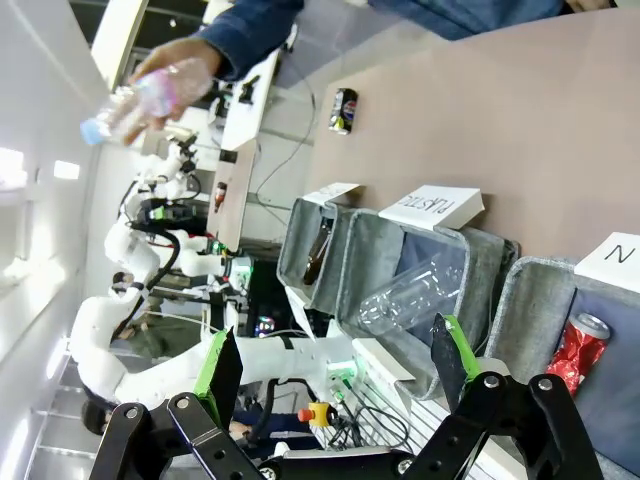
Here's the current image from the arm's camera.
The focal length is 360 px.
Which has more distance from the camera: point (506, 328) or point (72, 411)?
Point (72, 411)
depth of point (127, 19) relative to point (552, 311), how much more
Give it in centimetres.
390.2 cm
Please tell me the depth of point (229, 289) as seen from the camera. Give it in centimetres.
215.9 cm
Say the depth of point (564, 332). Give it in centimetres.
31.5 cm
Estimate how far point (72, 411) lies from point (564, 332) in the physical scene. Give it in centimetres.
410.6 cm
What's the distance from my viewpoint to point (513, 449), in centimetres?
33.4 cm
